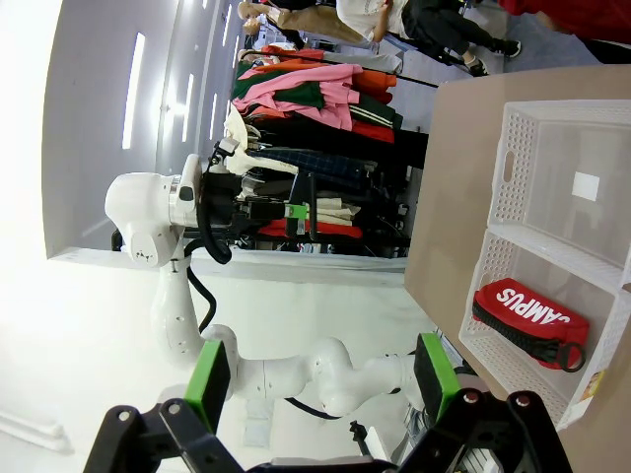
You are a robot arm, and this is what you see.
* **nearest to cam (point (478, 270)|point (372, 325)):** point (478, 270)
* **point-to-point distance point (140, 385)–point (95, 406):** 1.4 ft
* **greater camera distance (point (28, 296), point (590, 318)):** point (28, 296)
